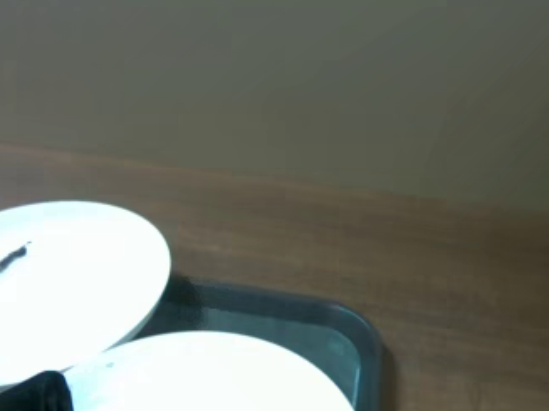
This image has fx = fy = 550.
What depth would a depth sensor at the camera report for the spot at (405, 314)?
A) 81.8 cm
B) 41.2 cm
B)
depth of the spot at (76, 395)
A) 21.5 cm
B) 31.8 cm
B)
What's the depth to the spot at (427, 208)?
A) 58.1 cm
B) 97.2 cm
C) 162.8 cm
A)
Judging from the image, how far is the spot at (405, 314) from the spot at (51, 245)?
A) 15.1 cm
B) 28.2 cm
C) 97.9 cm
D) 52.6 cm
B)
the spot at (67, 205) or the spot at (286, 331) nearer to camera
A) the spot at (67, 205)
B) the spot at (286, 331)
B)
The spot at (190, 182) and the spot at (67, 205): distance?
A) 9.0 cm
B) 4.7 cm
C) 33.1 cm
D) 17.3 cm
D)
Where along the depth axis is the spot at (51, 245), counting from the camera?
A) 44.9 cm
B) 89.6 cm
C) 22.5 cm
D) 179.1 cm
A)
